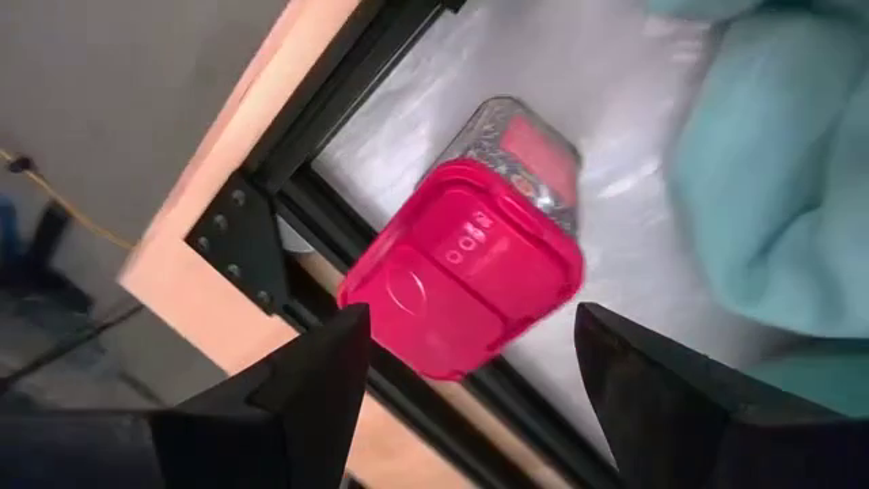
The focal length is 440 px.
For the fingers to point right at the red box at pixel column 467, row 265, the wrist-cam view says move up.
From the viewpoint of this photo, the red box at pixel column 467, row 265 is 0.107 m away.
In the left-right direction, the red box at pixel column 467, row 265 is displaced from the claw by 0.003 m left.
